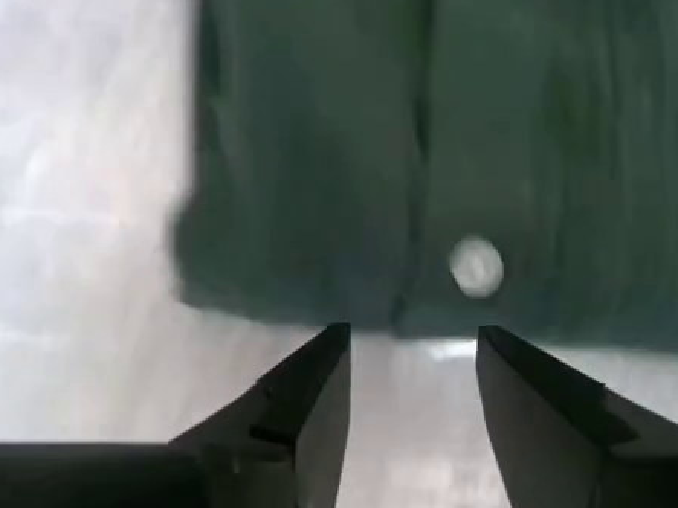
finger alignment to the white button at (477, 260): right by 0.024 m; up by 0.002 m
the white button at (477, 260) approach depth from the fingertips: 0.047 m
